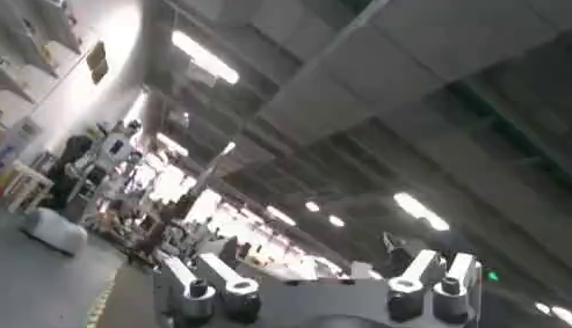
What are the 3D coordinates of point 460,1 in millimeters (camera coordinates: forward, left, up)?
(2484, -1158, 1079)

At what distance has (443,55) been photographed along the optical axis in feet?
9.811

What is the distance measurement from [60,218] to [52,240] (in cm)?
26.9

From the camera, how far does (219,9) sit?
5.607 metres

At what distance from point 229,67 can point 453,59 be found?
4288mm

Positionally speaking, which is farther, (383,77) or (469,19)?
(383,77)

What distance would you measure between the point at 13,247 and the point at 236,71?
165.94 inches

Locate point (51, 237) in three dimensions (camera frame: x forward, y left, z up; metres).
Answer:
(4.411, 2.656, -0.826)

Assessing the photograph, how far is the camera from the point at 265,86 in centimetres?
682.8

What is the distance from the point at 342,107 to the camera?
15.512 feet

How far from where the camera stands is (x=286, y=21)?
16.387 ft

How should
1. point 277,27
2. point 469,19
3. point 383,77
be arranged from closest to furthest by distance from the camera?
point 469,19 < point 383,77 < point 277,27

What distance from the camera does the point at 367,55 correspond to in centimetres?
355.5

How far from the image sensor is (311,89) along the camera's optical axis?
481.0cm

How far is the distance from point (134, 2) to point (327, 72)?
322.3cm

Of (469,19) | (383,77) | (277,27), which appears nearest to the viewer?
(469,19)

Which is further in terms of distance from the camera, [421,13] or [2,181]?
[2,181]

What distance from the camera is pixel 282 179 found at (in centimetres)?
876.7

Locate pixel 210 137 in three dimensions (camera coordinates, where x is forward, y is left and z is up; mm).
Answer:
(8809, 1715, 611)

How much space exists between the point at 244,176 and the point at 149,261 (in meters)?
2.617

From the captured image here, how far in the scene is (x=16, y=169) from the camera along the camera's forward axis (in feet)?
15.997

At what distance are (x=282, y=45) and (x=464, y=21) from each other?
128.76 inches

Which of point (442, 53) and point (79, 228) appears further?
point (79, 228)
